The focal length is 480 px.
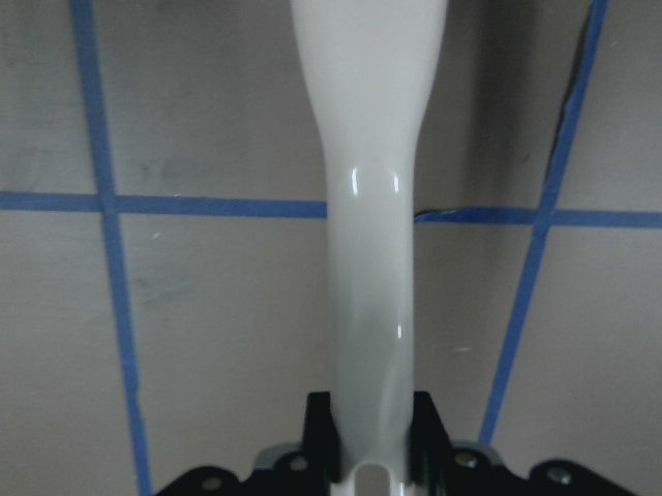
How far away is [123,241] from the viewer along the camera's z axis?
0.868 ft

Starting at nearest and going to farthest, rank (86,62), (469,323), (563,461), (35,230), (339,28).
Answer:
(563,461), (339,28), (86,62), (35,230), (469,323)

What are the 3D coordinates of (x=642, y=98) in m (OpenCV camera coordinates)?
(0.155, -0.074, 0.241)

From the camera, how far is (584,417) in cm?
33.7

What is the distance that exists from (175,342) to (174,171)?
0.358 feet

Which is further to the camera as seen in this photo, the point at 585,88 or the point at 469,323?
the point at 469,323

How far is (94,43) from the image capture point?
8.77 inches

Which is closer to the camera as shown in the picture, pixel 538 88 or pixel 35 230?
pixel 538 88

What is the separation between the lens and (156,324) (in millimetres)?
288

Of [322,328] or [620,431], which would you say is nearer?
[322,328]

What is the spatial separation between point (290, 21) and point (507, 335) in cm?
22.3

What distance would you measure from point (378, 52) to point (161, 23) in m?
0.140

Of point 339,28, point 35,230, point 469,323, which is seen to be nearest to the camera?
point 339,28

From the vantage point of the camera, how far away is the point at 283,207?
261 millimetres

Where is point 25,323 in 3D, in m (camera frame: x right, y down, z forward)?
(-0.186, 0.047, 0.283)

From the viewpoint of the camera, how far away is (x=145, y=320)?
28.7 cm

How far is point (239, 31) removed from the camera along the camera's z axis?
0.735 feet

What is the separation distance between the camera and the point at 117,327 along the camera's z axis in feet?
0.943

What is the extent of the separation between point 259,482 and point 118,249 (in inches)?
7.72

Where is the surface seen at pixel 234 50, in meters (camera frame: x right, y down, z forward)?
(-0.049, -0.093, 0.227)

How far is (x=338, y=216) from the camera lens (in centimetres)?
13.9

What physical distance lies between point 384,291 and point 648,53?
0.649 ft

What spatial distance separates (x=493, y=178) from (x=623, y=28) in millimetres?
90
